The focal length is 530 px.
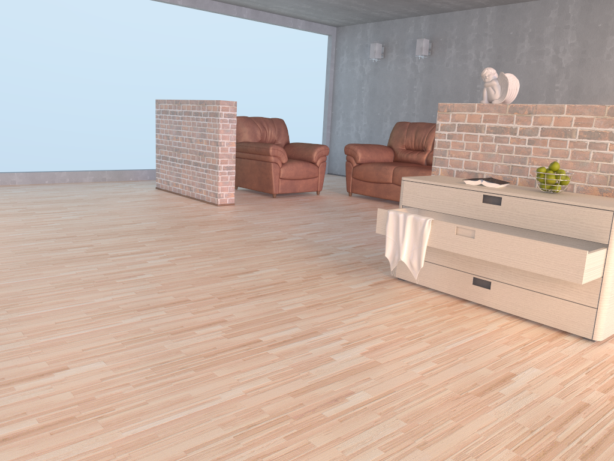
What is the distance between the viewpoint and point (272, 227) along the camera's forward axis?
14.8 feet

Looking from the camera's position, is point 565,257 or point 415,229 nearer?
point 565,257

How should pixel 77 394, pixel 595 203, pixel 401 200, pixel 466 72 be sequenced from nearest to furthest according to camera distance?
1. pixel 77 394
2. pixel 595 203
3. pixel 401 200
4. pixel 466 72

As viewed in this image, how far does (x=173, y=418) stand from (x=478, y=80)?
6641 mm

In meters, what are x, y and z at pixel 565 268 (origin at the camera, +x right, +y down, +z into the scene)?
(1.07, 0.16, 2.21)

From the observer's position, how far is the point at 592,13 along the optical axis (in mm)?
5987

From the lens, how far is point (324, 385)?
73.2 inches

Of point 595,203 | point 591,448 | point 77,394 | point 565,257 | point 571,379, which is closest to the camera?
point 591,448

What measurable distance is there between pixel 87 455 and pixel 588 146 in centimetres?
262

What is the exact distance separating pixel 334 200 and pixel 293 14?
135 inches

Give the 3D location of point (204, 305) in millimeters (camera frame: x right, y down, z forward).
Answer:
(-496, 365, 2578)

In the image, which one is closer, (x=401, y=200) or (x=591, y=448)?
(x=591, y=448)

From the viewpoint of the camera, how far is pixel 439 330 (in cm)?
242

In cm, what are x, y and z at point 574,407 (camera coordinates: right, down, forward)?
(91, 60, 180)

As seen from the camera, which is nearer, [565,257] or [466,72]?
[565,257]

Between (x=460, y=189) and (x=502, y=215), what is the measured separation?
263 millimetres

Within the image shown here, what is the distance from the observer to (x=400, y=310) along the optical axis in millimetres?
2664

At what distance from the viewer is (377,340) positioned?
228 centimetres

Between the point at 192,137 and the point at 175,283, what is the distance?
3130mm

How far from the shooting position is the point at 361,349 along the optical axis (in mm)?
2177

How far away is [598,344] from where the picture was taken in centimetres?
235

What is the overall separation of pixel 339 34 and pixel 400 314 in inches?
288

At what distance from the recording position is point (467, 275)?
280 centimetres
